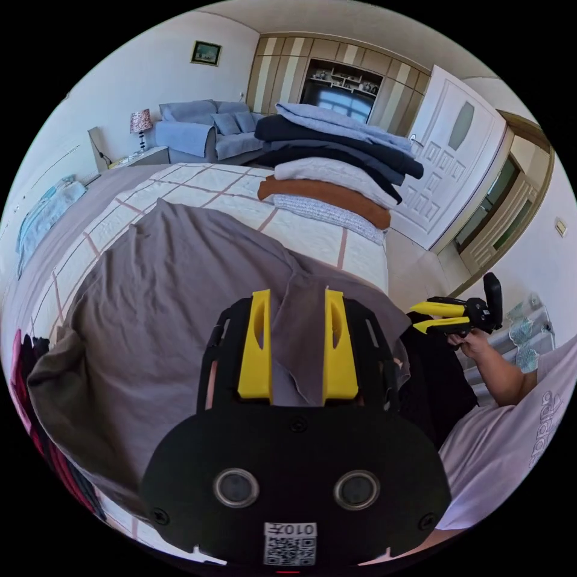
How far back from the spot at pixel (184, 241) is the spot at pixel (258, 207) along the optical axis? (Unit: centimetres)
12.6 centimetres.
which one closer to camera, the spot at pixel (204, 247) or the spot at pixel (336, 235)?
The spot at pixel (204, 247).
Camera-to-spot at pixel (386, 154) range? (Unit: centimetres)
28.0 centimetres.
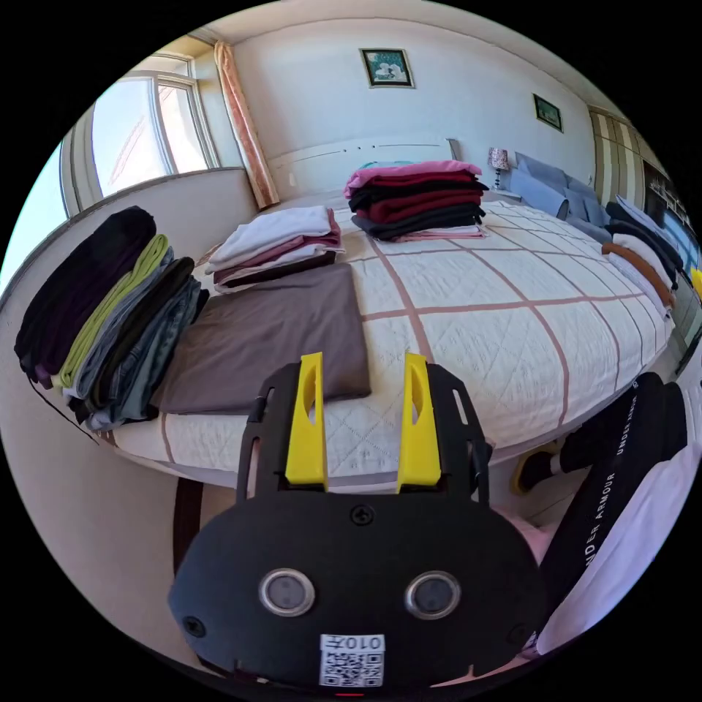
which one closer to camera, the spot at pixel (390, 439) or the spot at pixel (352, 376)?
The spot at pixel (390, 439).
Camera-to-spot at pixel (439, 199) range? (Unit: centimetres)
38.5 centimetres.
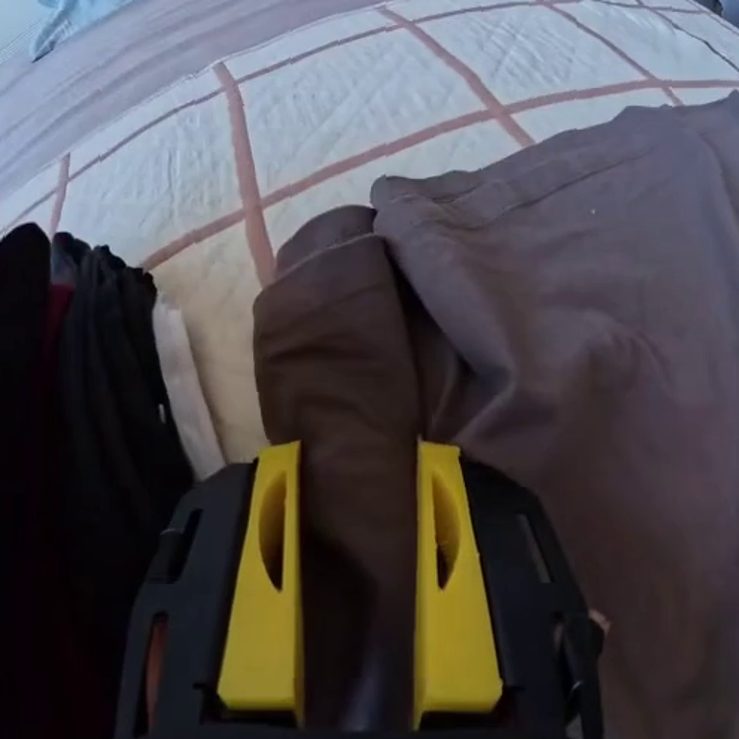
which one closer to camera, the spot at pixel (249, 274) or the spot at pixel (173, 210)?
The spot at pixel (249, 274).
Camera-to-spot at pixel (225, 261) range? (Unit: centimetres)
25.1 centimetres.
